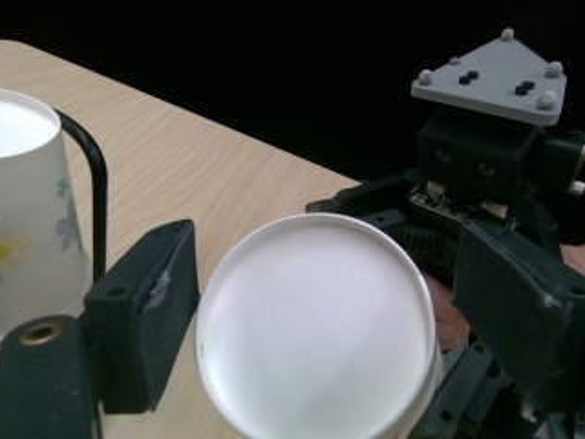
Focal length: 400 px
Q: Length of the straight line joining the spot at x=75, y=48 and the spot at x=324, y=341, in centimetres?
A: 125.8
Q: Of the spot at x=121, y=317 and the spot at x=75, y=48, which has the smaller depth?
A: spot at x=121, y=317
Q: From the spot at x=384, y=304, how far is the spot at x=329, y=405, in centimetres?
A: 2.5
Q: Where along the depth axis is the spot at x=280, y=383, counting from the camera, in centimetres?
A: 8.7
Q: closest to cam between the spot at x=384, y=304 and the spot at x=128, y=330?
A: spot at x=128, y=330
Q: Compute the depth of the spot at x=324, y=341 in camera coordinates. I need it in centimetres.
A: 8.9
